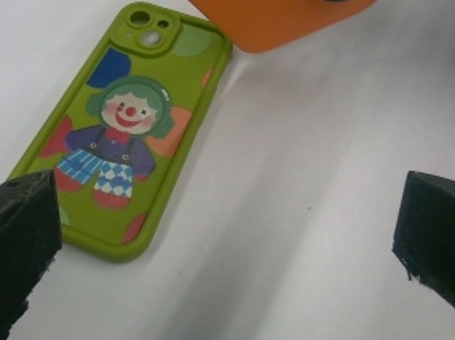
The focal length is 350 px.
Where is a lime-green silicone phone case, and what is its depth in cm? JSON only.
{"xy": [115, 138], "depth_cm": 18.0}
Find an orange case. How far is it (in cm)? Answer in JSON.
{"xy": [262, 3], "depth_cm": 15.8}
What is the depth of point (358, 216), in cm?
17.8
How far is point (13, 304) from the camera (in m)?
0.07
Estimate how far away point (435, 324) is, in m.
0.16
